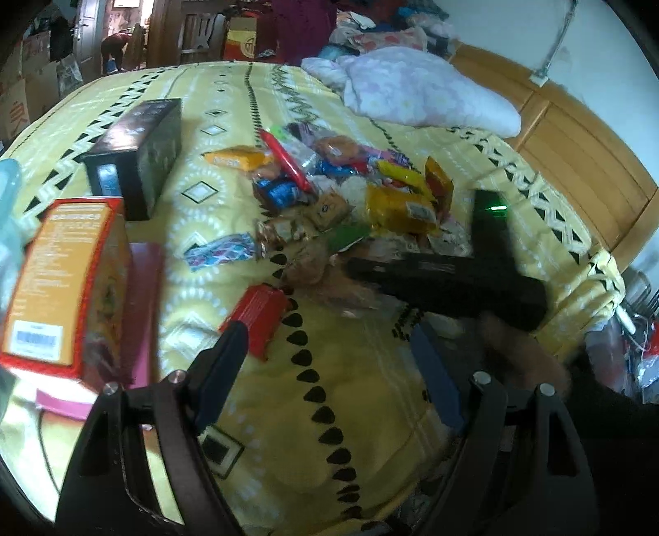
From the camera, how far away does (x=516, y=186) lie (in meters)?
0.515

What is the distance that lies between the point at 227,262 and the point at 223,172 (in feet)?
0.523

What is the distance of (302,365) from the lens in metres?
0.197

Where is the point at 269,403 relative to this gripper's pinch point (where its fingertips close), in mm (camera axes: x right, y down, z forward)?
(-42, 73, 37)

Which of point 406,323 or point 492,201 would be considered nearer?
point 492,201

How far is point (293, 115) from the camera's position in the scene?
1.739 feet

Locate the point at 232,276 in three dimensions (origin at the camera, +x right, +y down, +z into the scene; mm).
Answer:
(-89, 13, 232)

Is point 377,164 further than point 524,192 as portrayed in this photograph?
No

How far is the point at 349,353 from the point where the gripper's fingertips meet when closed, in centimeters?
9.7

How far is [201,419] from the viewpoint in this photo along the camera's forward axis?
61 millimetres

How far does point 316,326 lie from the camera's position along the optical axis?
0.734 feet

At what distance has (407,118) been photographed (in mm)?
666

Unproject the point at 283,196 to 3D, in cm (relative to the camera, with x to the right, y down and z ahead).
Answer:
(-5.3, -8.2, 30.7)

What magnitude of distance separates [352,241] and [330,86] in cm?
82.7

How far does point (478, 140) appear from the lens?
647 mm

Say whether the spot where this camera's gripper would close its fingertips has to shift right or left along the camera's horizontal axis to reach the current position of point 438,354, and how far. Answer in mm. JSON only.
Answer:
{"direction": "right", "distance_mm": 43}

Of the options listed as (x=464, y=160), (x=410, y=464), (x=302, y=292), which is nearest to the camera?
(x=410, y=464)

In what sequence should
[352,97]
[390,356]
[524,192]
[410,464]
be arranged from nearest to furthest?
[410,464], [390,356], [524,192], [352,97]

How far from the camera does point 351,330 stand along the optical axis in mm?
229

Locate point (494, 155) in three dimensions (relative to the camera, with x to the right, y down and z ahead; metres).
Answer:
(0.515, -0.326, 0.593)

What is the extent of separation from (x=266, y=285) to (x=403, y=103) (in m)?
0.725

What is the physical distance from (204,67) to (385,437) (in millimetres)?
1225

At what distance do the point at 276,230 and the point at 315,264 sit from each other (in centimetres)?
6.7

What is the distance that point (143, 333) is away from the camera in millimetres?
164

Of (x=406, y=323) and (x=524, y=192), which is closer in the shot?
(x=406, y=323)

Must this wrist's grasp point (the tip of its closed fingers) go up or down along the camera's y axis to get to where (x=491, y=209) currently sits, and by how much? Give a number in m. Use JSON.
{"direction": "up", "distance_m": 0.077}

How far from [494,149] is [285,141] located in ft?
2.243
